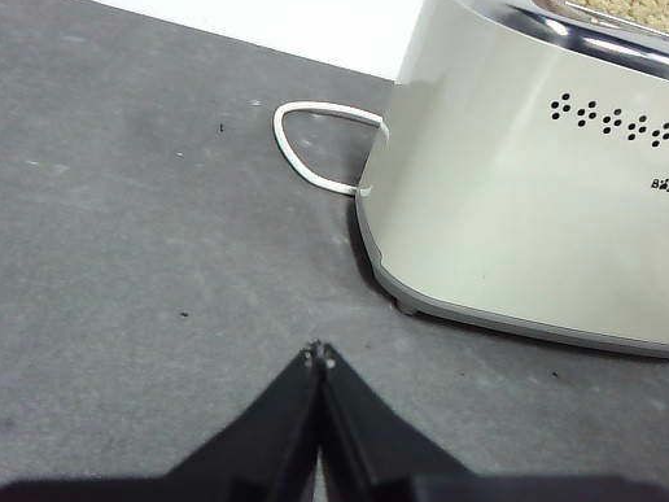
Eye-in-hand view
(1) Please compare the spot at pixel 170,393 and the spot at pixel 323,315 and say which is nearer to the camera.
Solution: the spot at pixel 170,393
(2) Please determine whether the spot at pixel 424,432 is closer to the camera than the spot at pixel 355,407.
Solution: no
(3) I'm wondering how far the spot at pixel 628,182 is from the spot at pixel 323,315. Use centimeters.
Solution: 17.3 cm
